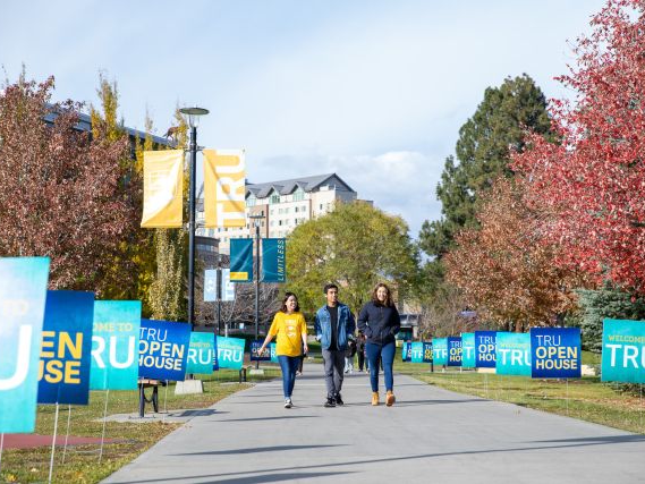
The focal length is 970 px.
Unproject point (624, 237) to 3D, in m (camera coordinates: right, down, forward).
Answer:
(6.23, -0.09, 19.91)

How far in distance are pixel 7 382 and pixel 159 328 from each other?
821cm

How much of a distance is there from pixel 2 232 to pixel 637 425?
21753 mm

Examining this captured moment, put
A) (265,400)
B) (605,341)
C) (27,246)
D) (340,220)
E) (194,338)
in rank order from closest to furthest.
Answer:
(605,341) → (265,400) → (194,338) → (27,246) → (340,220)

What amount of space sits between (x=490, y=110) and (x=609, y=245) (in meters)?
57.3

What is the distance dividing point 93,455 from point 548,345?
954 cm

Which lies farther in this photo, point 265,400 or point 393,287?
point 393,287

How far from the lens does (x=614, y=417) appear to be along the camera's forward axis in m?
14.8

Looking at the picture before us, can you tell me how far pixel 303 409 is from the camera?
52.6 feet

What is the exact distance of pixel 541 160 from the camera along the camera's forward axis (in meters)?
23.3

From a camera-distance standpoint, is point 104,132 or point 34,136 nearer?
point 34,136

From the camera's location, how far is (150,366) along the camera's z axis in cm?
1467

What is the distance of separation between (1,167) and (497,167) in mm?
48970

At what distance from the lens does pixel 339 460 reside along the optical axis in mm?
9022

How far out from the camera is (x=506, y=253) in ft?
144

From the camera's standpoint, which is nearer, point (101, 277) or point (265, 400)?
point (265, 400)

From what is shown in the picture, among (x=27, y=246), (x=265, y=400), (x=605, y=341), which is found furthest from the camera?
(x=27, y=246)

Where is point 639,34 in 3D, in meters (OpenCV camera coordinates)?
(7.11, -4.65, 21.57)

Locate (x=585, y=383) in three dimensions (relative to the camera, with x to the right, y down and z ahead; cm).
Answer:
(886, 477, 3246)

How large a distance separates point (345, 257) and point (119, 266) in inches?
1596

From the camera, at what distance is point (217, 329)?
4620cm

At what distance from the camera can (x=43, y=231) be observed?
29.6 meters

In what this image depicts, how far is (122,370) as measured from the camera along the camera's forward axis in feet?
37.6
